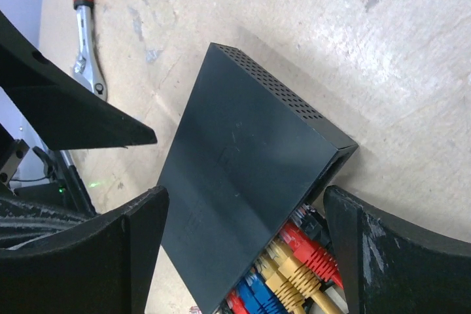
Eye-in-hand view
- If the end effector travels 64 mm straight along where it's pointed, does it stop short of the switch? Return a boolean.
- False
- With respect to the TCP, which is closer, the red plug or the wrench?
- The nearer one: the red plug.
